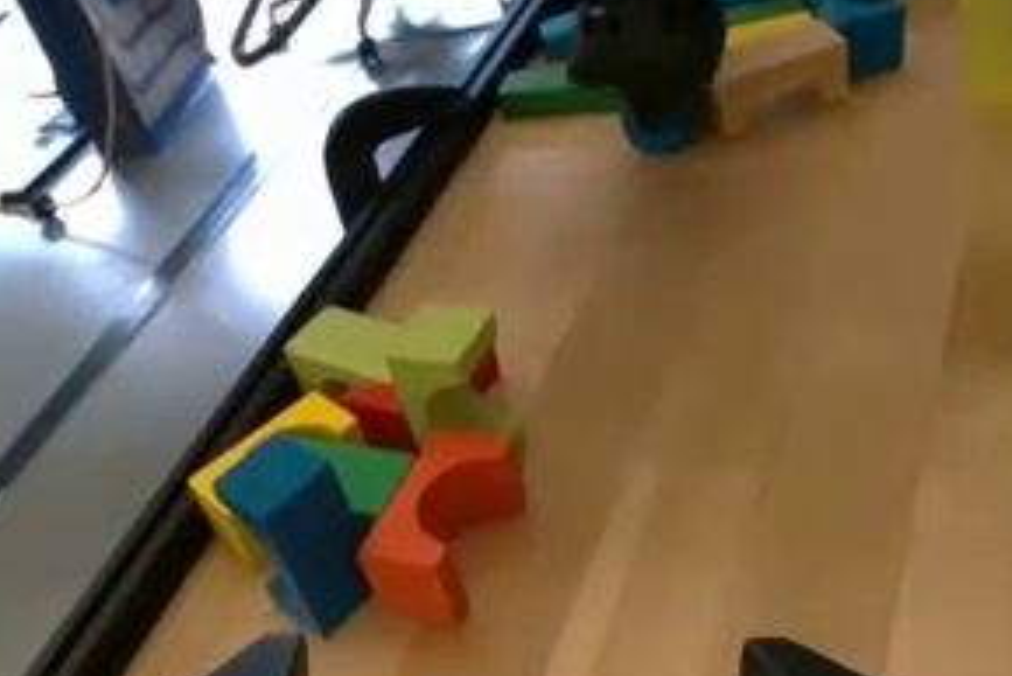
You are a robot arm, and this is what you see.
### Would it be wrong to say the yellow block at [782, 22] is in the right half of the picture?
No.

### If both were the same real size, which would look smaller in the photo: the yellow block at [782, 22] or the red block at [463, 488]?
The yellow block.

### In the camera's view, which way would the blue block at [278, 488] need to slide to line up with the yellow block at [782, 22]: left or right?
Right.

### If the blue block at [278, 488] were moved to the other side of the red block at [463, 488], which way would it travel in the picture, right or left?
Right.

### If depth keying removed only the more distant of the yellow block at [782, 22] and the blue block at [278, 488], would the blue block at [278, 488] stay in the picture?
Yes.

